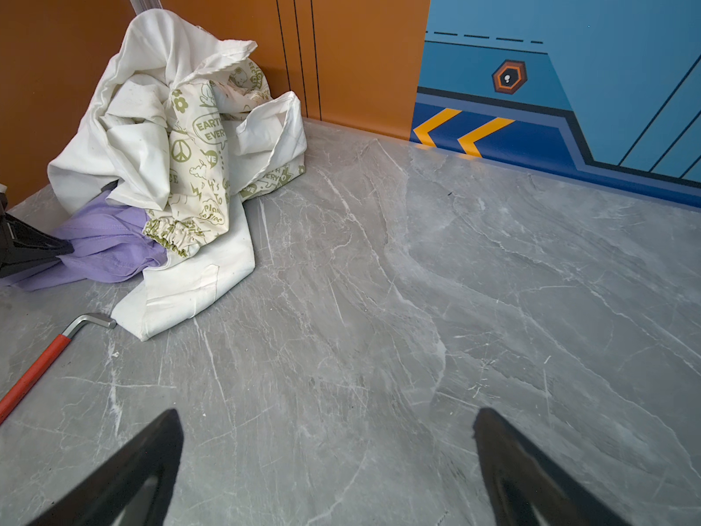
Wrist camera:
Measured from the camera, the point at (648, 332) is 341 millimeters away.
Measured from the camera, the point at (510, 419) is 291 millimeters away.
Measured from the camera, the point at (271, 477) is 262 millimeters away.
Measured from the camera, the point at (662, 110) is 417 millimeters away.
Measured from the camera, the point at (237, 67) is 498 millimeters away.
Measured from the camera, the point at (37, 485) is 254 millimeters away.
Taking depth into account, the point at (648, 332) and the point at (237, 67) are 666 millimeters apart.
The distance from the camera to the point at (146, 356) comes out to 323 millimeters.
